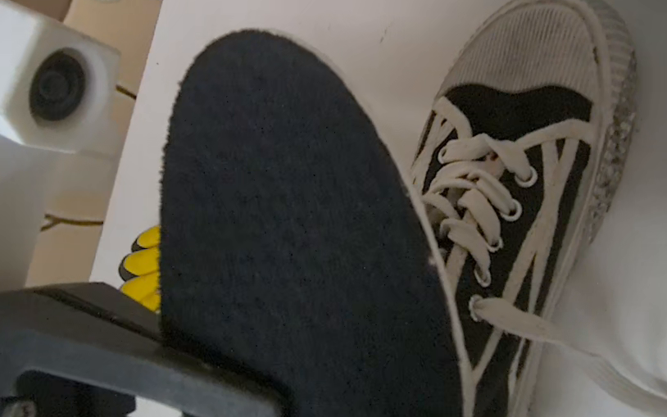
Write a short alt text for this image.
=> A dark insole beside a black sneaker with white laces on a white surface.
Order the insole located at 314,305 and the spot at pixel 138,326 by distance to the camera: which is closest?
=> the insole located at 314,305
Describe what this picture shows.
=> A dark insole is held in front of a black and white lace-up sneaker lying on a white surface, with some yellow and black objects partly hidden behind the insole.
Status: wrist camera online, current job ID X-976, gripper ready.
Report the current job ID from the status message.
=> X-976
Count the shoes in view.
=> There is one shoe.
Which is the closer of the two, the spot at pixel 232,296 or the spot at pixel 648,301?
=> the spot at pixel 232,296
